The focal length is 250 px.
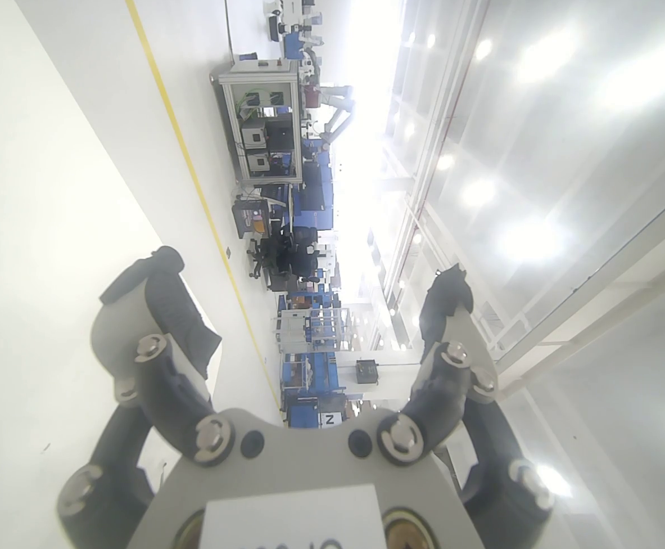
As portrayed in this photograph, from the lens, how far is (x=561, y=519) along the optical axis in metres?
3.911

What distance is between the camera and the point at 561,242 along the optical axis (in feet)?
10.566

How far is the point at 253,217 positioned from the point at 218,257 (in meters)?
0.949

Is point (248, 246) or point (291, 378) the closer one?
point (248, 246)

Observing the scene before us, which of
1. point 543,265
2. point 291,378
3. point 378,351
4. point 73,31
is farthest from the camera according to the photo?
point 378,351

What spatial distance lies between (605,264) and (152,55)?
14.063ft

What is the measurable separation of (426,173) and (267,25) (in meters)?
4.062

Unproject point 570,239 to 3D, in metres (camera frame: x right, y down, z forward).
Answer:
(2.723, -0.414, 3.127)

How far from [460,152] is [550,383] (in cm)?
391.5

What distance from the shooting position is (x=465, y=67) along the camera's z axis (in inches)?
166.79

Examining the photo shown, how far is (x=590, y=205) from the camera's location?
289.2 cm

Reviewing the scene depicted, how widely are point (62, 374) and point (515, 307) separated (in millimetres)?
4759

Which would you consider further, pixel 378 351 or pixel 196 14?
pixel 378 351

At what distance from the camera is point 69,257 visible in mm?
321

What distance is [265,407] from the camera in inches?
175.35

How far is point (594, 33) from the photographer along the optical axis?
2.677 m

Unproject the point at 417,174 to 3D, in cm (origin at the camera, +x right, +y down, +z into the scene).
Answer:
(179.4, -217.8, 550.9)

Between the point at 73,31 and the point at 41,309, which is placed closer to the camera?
the point at 41,309

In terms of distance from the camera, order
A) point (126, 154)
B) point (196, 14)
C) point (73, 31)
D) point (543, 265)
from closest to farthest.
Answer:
point (73, 31) → point (126, 154) → point (196, 14) → point (543, 265)

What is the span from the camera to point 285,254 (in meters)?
4.171

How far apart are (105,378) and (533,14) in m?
5.267

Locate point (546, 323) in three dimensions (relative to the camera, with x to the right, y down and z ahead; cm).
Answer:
(259.9, 58.4, 334.4)

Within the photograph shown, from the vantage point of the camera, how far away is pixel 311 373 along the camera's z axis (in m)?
6.592
